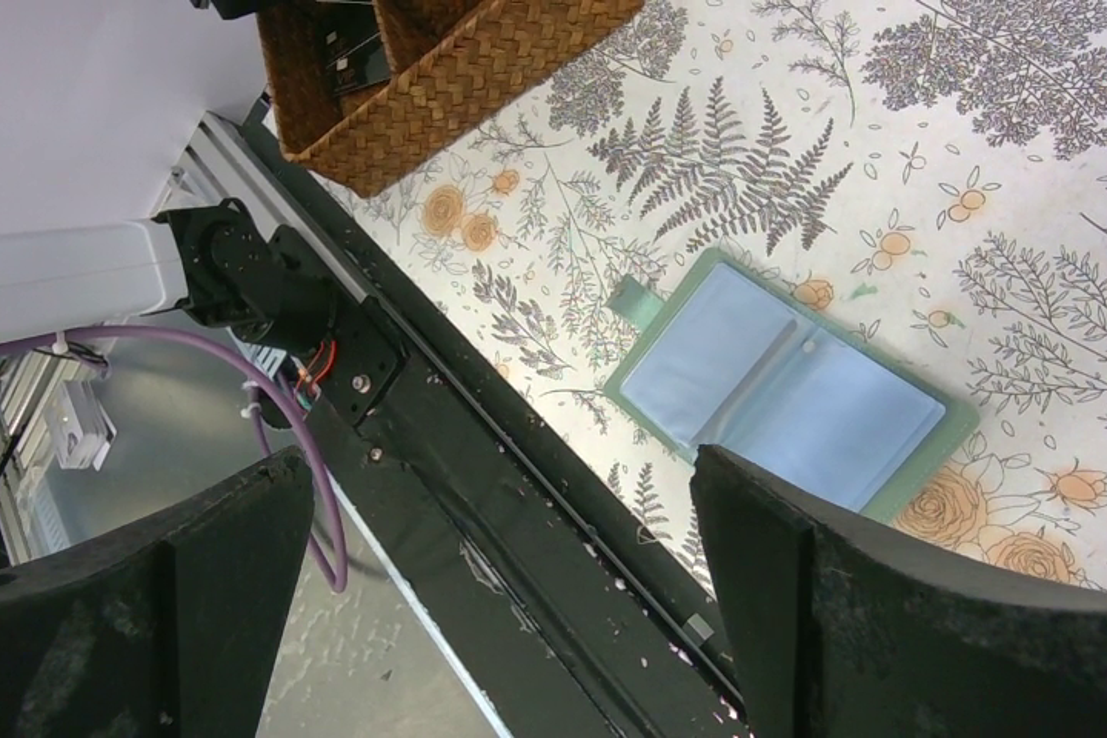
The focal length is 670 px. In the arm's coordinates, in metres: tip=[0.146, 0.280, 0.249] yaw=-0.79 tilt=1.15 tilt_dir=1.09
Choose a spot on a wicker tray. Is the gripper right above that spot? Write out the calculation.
Wicker tray: at (511, 39)
Where the gripper would land: (762, 479)
Gap right in the image ≈ -0.119 m
Gap up in the image ≈ 0.273 m
Image right, in the arm's axes = (cos(yaw), sin(yaw)) = (cos(-0.79), sin(-0.79)) = (0.704, -0.710)
Image up, in the arm's axes = (-sin(yaw), cos(yaw)) = (0.710, 0.704)
Move = gap right · image right + gap up · image up = -0.119 · (0.704, -0.710) + 0.273 · (0.710, 0.704) = (0.110, 0.277) m
Target = tip + move = (0.146, 0.280) + (0.110, 0.277) = (0.256, 0.557) m
Length of the move = √(0.110² + 0.277²) = 0.298 m
Lined up (within 0.02 m)? 0.298 ≥ 0.02, so no
